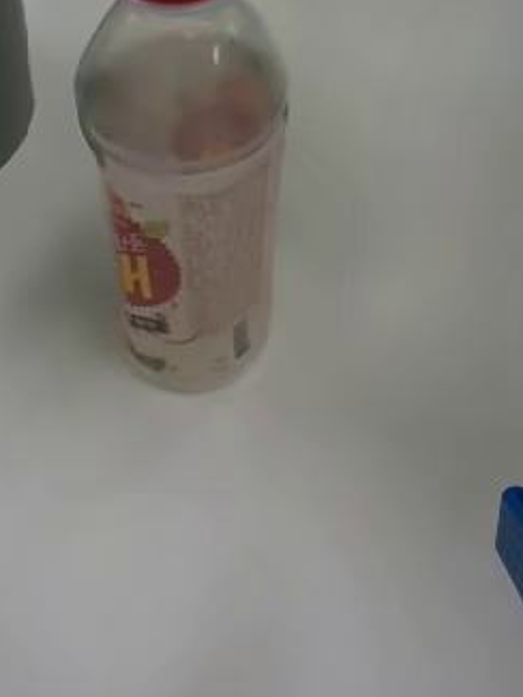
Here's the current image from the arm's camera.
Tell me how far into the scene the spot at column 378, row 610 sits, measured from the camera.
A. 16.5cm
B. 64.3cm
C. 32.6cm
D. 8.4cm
C. 32.6cm
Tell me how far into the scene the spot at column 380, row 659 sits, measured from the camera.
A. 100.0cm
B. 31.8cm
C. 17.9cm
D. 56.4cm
B. 31.8cm
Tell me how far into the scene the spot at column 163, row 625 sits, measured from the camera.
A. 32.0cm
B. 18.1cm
A. 32.0cm
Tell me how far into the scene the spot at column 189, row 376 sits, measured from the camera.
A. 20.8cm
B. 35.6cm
B. 35.6cm
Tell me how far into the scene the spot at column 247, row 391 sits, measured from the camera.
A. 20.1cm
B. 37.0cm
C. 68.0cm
B. 37.0cm
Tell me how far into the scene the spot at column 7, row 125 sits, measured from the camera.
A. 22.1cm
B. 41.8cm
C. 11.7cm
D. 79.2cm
B. 41.8cm
